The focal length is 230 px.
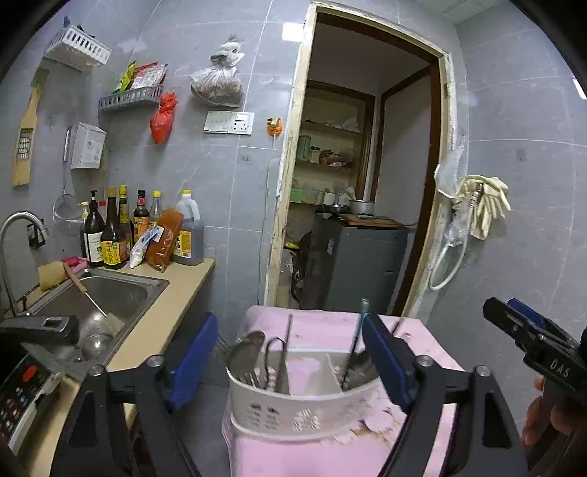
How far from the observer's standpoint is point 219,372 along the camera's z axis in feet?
3.167

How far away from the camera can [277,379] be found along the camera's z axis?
0.231 m

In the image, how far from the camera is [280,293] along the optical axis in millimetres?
1838

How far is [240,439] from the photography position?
8.86 inches

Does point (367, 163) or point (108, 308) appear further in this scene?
point (367, 163)

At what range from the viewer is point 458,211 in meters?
0.735

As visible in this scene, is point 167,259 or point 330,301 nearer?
point 167,259

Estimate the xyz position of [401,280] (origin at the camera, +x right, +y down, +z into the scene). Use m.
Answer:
(0.708, 0.158, 1.313)

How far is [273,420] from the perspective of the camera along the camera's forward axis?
206 millimetres

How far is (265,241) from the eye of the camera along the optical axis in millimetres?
814

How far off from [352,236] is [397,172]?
727 millimetres

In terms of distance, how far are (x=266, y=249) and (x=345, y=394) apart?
0.664 meters

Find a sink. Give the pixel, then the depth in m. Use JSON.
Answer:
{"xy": [109, 293], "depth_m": 0.519}

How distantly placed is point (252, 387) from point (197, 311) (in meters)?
0.766

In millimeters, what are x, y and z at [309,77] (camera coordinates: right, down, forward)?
(181, -1627, 1581)

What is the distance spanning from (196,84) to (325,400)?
0.833 m

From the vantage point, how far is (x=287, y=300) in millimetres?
1880

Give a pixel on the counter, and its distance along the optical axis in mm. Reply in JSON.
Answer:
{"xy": [172, 304], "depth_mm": 483}

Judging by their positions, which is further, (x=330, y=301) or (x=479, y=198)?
(x=330, y=301)
